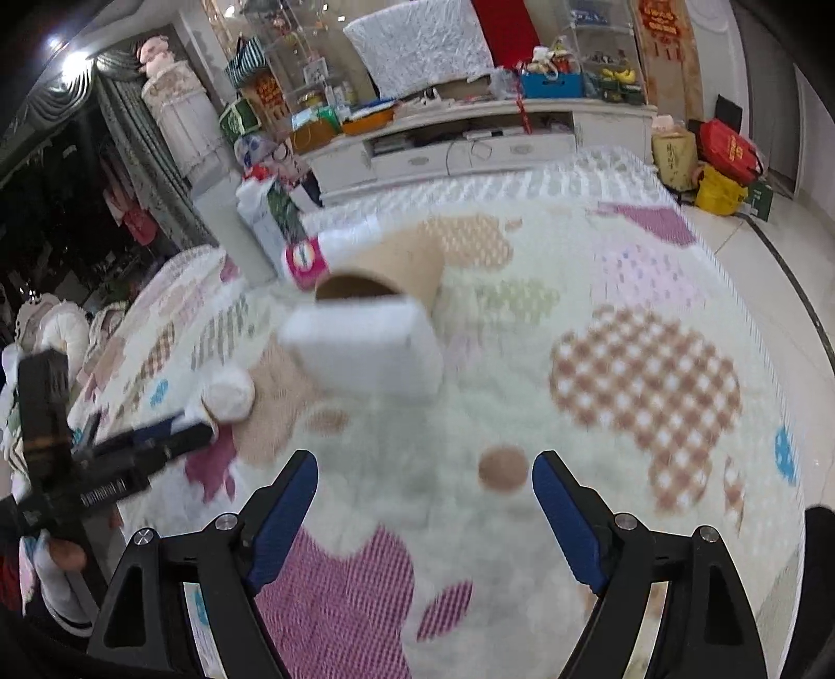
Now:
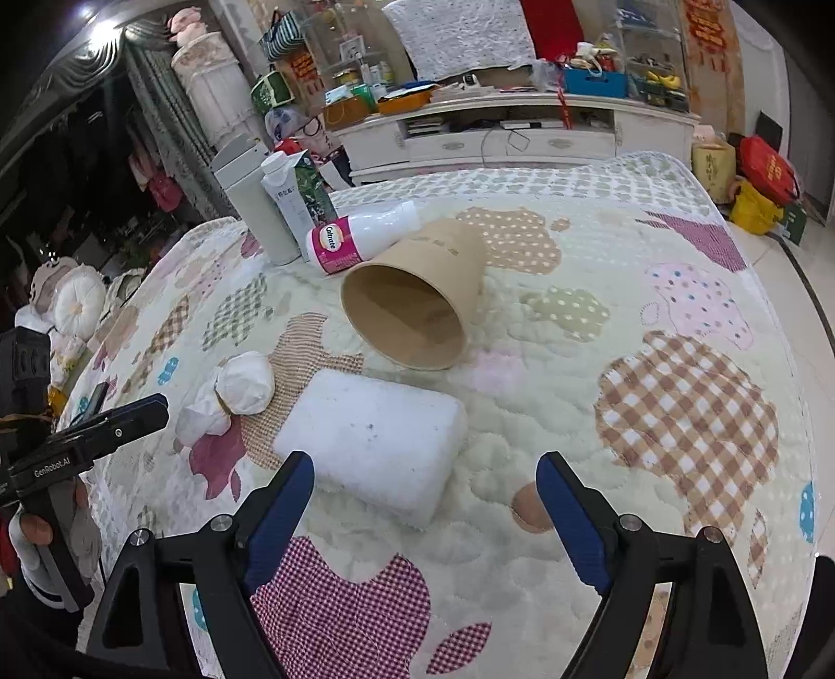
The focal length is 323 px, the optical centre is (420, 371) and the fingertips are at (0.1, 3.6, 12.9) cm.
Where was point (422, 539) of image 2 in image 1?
[400, 509]
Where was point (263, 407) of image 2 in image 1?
[247, 411]
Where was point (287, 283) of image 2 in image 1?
[266, 302]
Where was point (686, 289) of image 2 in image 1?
[634, 267]
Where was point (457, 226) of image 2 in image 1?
[417, 236]
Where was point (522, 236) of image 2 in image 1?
[477, 238]
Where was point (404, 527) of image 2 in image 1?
[384, 500]
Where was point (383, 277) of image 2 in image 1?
[351, 286]
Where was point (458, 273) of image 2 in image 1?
[419, 276]
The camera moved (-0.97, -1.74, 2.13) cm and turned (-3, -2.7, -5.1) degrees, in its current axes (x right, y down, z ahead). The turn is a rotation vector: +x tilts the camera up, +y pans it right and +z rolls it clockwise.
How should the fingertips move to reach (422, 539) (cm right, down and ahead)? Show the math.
In image 1: (400, 509)
Lens distortion: too large to triangulate
Depth by eye ≈ 14.1 cm
Right of the camera ≈ 0.1 cm
Down from the camera ≈ 8.1 cm
Offset = (right, down, depth) − fingertips = (0.1, 8.1, 14.1) − (0.1, 3.6, 12.9) = (0.0, 4.5, 1.2) cm
If I closed now, would that point be between the fingertips? no
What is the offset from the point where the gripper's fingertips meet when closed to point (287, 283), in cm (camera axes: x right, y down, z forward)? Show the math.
In image 1: (266, 302)
Lens distortion: too large to triangulate
Depth by eye ≈ 30.5 cm
Right of the camera ≈ -13.8 cm
Down from the camera ≈ -9.1 cm
Offset = (right, down, depth) − fingertips = (-13.8, -9.1, 30.5) − (0.1, 3.6, 12.9) = (-13.9, -12.7, 17.6) cm
If I closed now, would that point be between the fingertips? no
